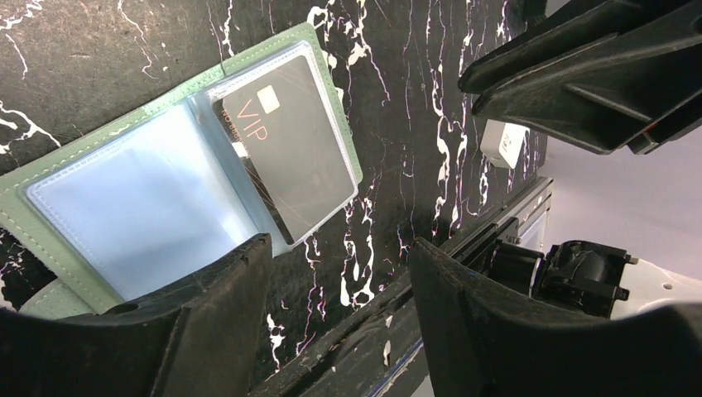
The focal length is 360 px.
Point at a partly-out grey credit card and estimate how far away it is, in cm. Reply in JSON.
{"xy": [274, 115], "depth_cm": 17.0}
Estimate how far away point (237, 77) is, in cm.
15.6
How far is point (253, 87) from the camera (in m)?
0.160
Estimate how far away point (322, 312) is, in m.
0.253
